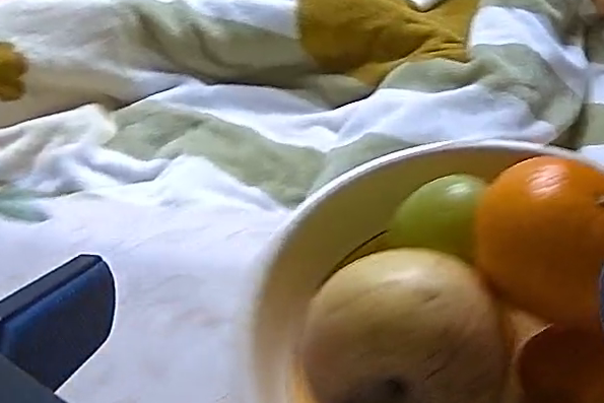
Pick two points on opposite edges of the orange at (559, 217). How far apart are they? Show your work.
Physical size ≈ 5.0 cm
Edges: (518, 305), (585, 163)
Size in pixels = √((585 - 518)² + (305 - 163)²) = 157 px
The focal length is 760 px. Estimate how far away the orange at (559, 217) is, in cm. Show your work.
Distance = focal length · physical size / size in pixels = 760 · 5.0 / 157 = 24.2 cm
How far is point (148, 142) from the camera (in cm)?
61.6
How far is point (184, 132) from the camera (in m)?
0.626
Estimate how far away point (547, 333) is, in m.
0.245
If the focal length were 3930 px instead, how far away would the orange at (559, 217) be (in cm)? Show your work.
Distance = focal length · physical size / size in pixels = 3930 · 5.0 / 157 = 125.2 cm
